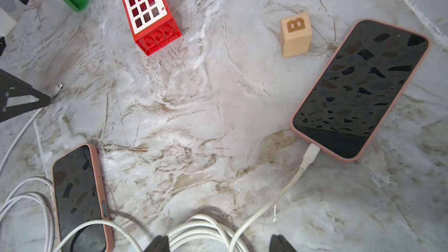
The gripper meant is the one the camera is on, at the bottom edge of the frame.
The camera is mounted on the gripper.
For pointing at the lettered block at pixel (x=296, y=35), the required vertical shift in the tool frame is up.
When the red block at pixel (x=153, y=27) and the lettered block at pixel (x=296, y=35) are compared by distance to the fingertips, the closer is the lettered block.
